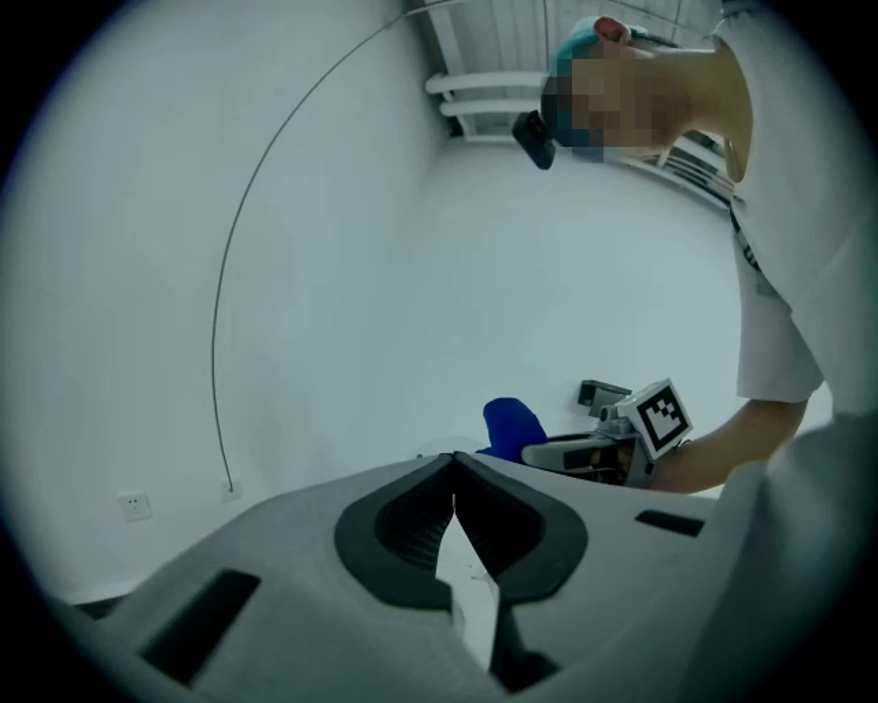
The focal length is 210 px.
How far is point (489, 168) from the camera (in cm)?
100.8
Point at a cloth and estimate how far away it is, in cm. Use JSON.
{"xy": [512, 426], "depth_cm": 25.4}
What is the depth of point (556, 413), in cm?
76.4
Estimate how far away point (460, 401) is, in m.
0.87
